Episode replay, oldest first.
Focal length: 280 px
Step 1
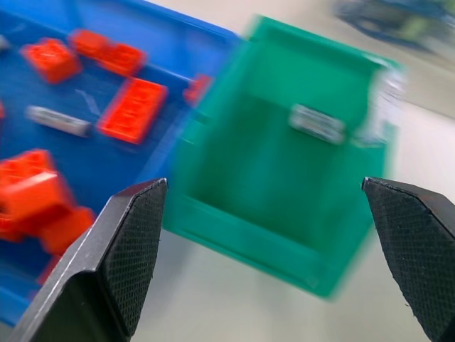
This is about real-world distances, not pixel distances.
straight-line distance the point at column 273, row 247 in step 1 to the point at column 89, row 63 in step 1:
9.4 in
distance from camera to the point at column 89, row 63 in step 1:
10.5 in
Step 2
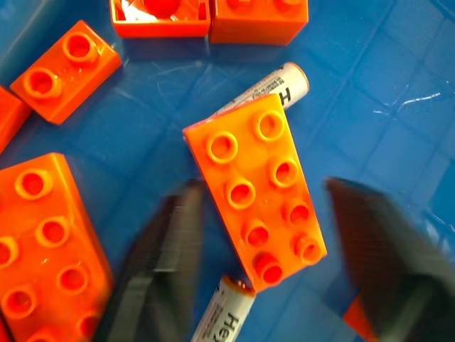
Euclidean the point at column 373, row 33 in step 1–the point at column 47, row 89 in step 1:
16.0 in
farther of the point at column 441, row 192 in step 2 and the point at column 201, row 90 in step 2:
the point at column 441, row 192 in step 2
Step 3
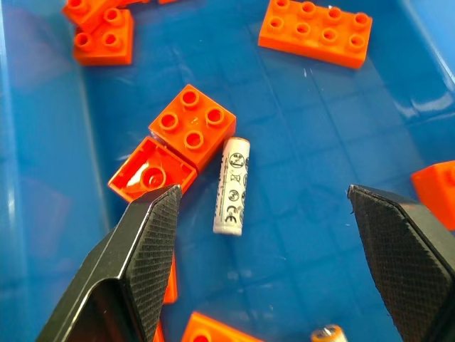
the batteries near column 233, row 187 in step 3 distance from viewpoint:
5.4 in
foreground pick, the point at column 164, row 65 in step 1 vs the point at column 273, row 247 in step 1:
the point at column 273, row 247 in step 1
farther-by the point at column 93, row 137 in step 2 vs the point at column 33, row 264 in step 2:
0.9 in
